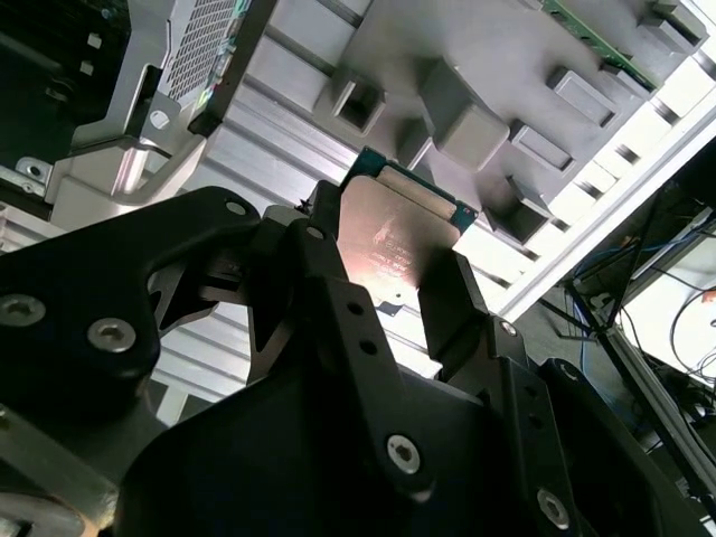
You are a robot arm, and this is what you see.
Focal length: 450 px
Of the spot at pixel <215, 232> and the cpu seen at <394, 224>, which sits deeper in the scene?
The cpu seen at <394, 224> is farther.
Of the spot at pixel <643, 238> and the spot at pixel <103, 17>, which sits deeper in the scene?
The spot at pixel <643, 238> is farther.
Of the spot at pixel <527, 126> and the spot at pixel <114, 204>, which sits deeper in the scene?
The spot at pixel <527, 126> is farther.
Of the spot at pixel <705, 413> and the spot at pixel <257, 158>, which sits deeper in the scene?
The spot at pixel <705, 413> is farther.
Length of the straight line joining the spot at pixel <103, 17> and the cpu seen at <394, 224>? Report lengths in cm.
The distance is about 28.7 centimetres.
How far is the spot at pixel <257, 158> away from the spot at pixel <114, 204>? Report lengths in cm.
About 18.0 centimetres.
How much distance lies between the spot at pixel <643, 238> and the spot at pixel <705, 413>, point to point? Report lengths in cm.
I get 99.0 centimetres.
What's the as-the-crow-flies distance from the spot at pixel <527, 126> to the spot at pixel <215, 232>? Report lengths in cm.
Somewhere around 31.5 centimetres.
